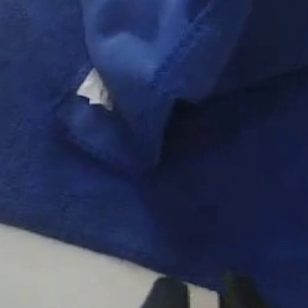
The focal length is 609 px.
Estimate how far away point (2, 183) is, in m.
0.292
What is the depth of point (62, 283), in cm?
28.0
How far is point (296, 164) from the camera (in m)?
0.321
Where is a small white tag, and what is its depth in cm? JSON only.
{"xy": [93, 90], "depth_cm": 32.1}
